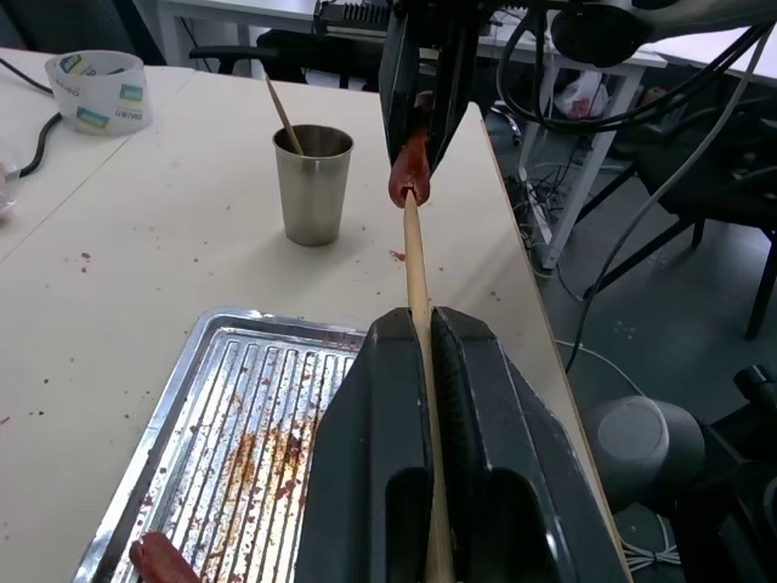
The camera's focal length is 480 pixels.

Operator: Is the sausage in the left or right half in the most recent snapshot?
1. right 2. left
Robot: 2
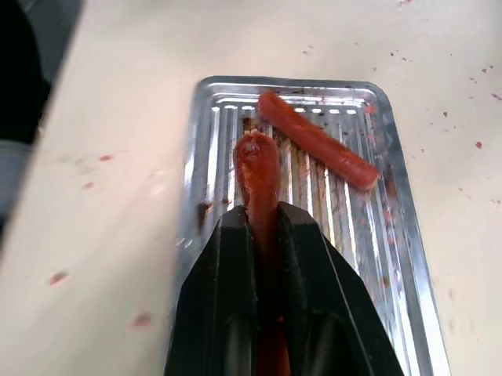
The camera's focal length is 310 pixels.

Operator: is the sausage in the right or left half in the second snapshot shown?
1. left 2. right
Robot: 2
